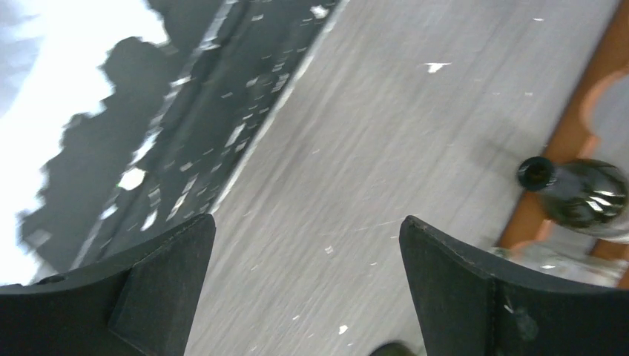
### After spinning the image half a turn, is the wine rack at column 572, row 141 on the right-hand side? Return JSON.
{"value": "no"}

### Suppose a half-photo thumbnail must exclude the part of the wine rack at column 572, row 141. Which half, right or left, should it show? Return JSON.
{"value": "left"}

